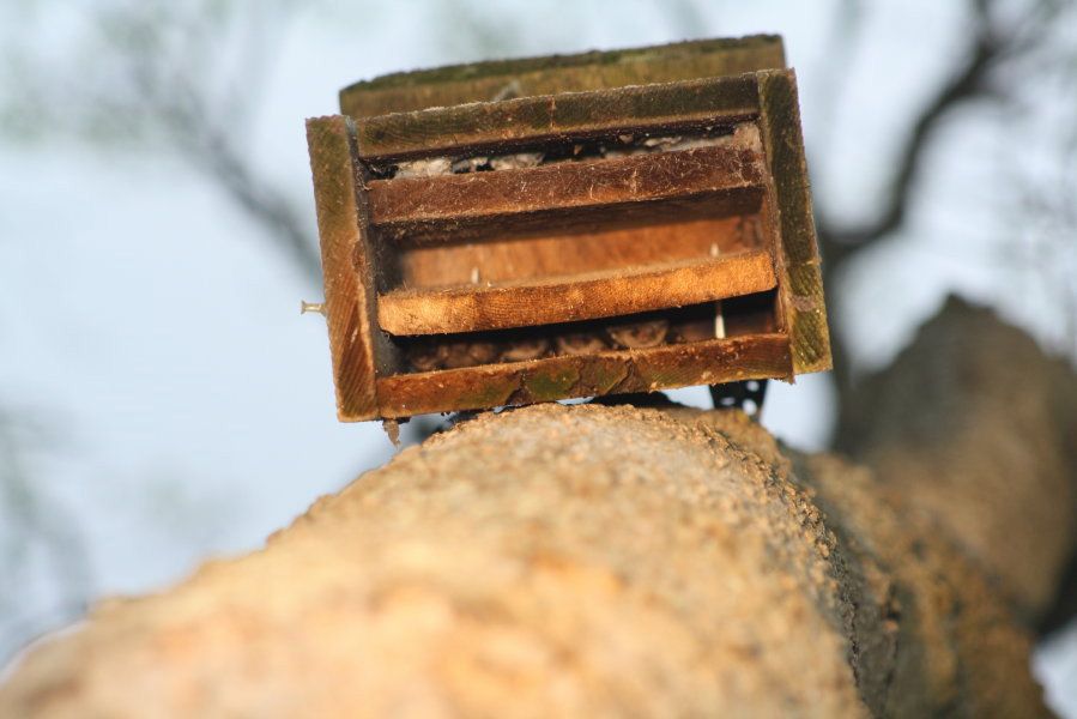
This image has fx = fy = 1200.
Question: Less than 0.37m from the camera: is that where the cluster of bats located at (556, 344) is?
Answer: No.

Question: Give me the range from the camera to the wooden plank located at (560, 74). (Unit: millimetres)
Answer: 656mm.

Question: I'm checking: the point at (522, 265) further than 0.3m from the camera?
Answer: Yes.

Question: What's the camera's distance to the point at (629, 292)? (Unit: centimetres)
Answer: 57.2cm.

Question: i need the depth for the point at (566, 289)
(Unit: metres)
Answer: 0.569m.

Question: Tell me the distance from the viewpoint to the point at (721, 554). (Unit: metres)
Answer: 0.442m.

